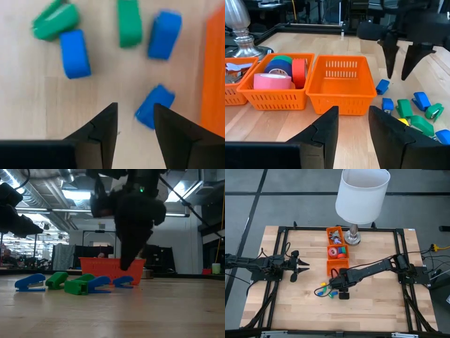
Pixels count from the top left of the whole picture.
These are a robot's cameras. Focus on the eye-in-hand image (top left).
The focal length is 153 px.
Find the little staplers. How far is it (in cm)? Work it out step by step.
Pixel: (75, 53)
Edges: (69, 31), (78, 77)
Size in the image = sqrt((78 - 69)^2 + (77 - 31)^2) = 47 px
Actual size ≈ 3.7 cm
Distance from the camera = focal length * actual size / size in the image = 153 * 3.7 / 47 = 12.0 cm
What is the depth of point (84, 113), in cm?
14.4
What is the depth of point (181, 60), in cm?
14.4
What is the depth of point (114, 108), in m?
0.093
